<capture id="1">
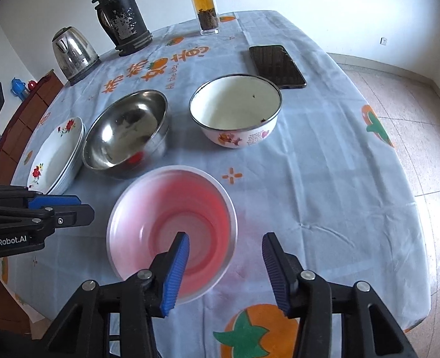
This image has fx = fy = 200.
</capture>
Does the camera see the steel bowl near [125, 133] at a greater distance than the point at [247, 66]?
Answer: No.
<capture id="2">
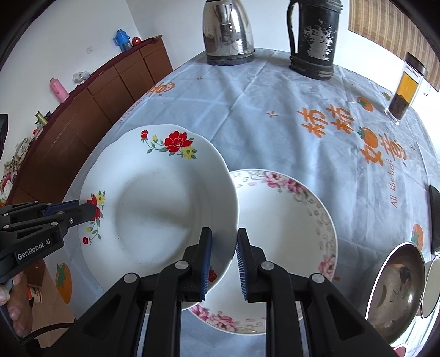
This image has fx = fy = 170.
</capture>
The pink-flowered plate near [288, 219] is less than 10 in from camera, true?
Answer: Yes.
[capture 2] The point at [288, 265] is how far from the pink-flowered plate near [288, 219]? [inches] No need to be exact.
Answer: About 2 in.
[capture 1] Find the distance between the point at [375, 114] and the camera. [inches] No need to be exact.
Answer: About 9 in.
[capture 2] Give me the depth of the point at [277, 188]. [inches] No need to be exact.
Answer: About 7 in.
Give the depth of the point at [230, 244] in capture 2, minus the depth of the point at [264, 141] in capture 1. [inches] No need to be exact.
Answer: -5 in.
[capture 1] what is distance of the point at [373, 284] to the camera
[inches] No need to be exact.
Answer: About 5 in.
